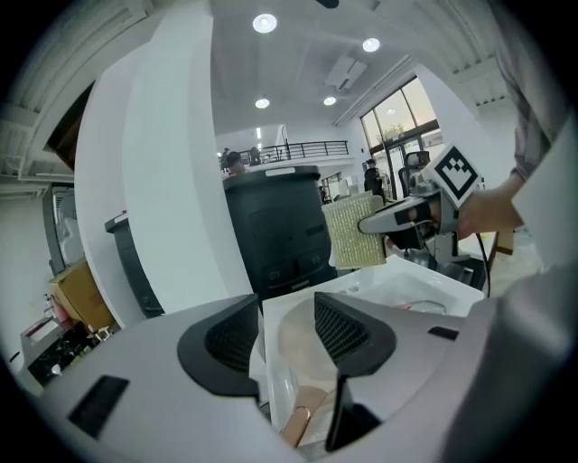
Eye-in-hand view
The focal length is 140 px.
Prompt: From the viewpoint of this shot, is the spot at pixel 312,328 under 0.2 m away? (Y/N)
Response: N

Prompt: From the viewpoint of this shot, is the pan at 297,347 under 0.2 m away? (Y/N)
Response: N

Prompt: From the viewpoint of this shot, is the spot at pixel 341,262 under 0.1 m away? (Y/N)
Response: N

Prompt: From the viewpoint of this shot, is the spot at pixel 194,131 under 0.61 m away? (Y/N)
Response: Y

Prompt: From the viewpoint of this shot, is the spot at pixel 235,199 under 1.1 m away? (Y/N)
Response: Y

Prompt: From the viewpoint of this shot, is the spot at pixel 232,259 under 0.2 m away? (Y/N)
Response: N

